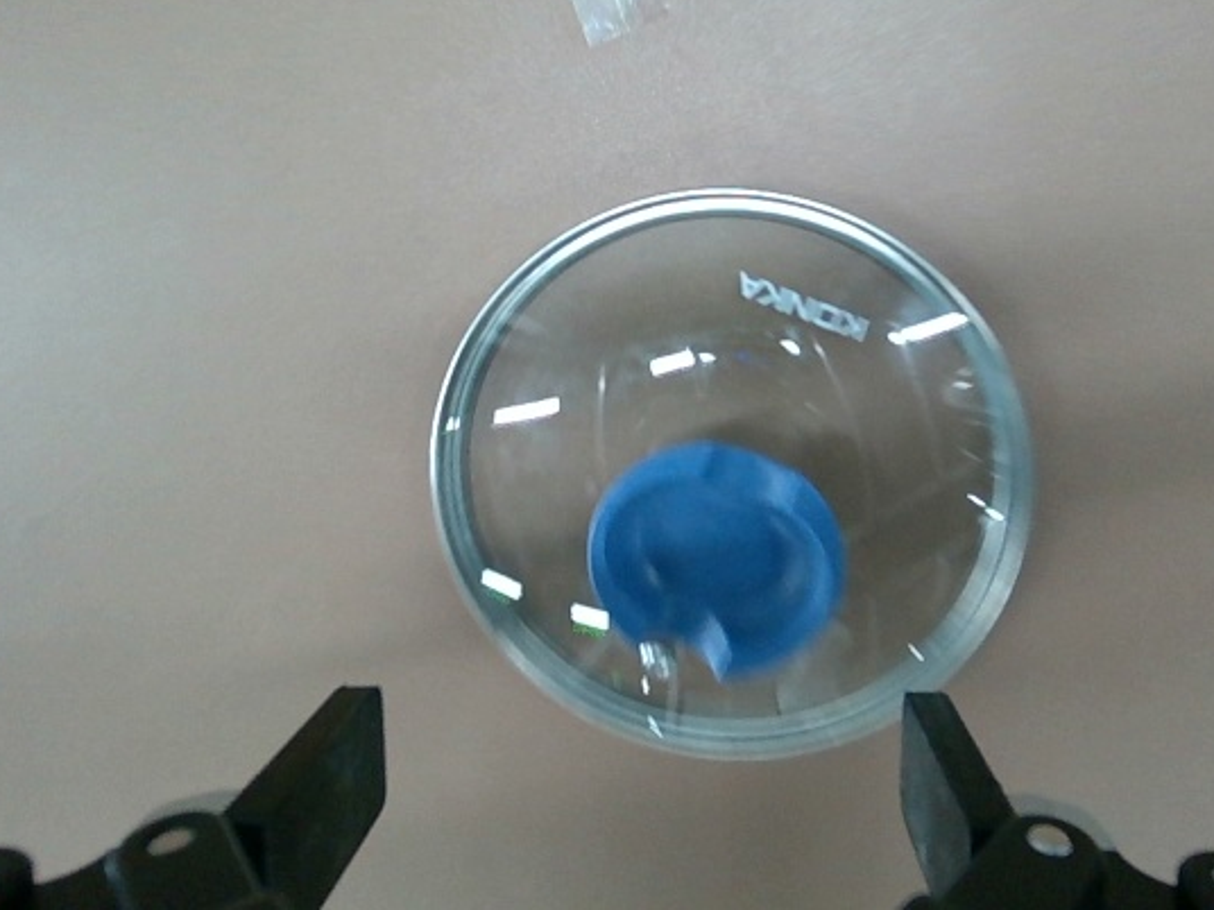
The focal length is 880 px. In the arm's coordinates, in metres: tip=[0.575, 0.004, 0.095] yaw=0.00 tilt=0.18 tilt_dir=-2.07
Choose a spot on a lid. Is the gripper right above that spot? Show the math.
Lid: pixel (732, 462)
Going straight down, the gripper lands at: (691, 526)
Error right in the picture ≈ 0.011 m
Error up in the picture ≈ 0.017 m
Picture right, in the arm's axes = (cos(yaw), sin(yaw)) = (cos(0.00), sin(0.00)) = (1.000, 0.000)
Picture up, in the arm's axes = (-sin(yaw), cos(yaw)) = (0.000, 1.000)
Move = error right × picture right + error up × picture up = 0.011 × (1.000, 0.000) + 0.017 × (0.000, 1.000) = (0.011, 0.017) m
New position = tip + move = (0.575, 0.004) + (0.011, 0.017) = (0.586, 0.021) m
Distance to move = √(0.011² + 0.017²) = 0.02025 m
Lined up (within 0.02 m)? 0.02025 ≥ 0.02, so no
